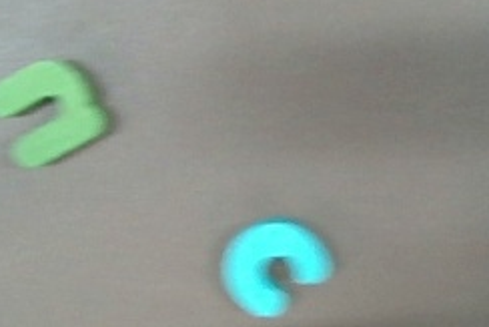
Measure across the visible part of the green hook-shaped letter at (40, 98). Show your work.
Physical size ≈ 2.5 cm
Endpoints: (24, 66), (69, 156)
Apparent size = √((69 − 24)² + (156 − 66)²) = 101 px
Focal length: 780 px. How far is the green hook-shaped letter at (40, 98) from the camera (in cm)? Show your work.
Depth = focal length × physical size / apparent size = 780 × 2.5 / 101 = 19.3 cm
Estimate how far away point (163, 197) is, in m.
0.20
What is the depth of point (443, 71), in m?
0.20
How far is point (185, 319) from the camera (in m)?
0.21
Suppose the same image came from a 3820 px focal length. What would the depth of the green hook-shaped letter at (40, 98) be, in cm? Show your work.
Depth = focal length × physical size / apparent size = 3820 × 2.5 / 101 = 94.6 cm
